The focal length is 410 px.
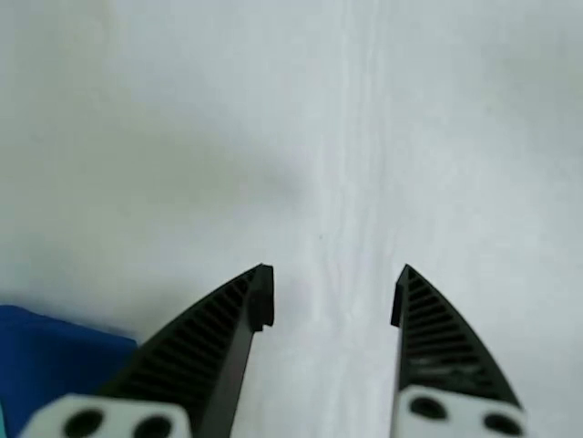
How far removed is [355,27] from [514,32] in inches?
2.34

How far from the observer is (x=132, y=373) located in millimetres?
84

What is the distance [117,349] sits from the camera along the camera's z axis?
0.188m

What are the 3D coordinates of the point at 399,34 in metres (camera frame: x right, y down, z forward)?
(0.042, -0.072, 0.160)

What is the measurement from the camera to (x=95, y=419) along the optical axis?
0.239 feet

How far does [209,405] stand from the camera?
0.080 m

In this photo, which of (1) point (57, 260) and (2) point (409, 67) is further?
(1) point (57, 260)

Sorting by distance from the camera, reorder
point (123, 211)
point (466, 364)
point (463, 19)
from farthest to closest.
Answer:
point (123, 211) > point (463, 19) > point (466, 364)

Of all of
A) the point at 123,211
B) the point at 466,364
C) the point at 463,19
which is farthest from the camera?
the point at 123,211

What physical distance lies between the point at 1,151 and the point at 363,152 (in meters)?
0.163

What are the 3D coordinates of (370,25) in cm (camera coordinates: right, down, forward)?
(3.1, -7.6, 16.0)

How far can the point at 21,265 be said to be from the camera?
197mm

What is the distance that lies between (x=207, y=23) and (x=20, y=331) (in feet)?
0.526

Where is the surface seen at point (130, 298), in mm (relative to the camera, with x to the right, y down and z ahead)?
(-75, 37, 193)

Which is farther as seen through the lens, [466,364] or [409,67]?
[409,67]

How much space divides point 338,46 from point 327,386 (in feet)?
0.484

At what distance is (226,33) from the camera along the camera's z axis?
16.7 centimetres

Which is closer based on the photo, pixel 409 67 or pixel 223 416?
pixel 223 416

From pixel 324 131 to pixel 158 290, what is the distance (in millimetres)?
104

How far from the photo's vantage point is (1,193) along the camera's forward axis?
0.191 m

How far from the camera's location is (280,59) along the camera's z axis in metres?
0.167

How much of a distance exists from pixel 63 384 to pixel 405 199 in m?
0.174

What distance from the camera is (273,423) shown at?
197 millimetres
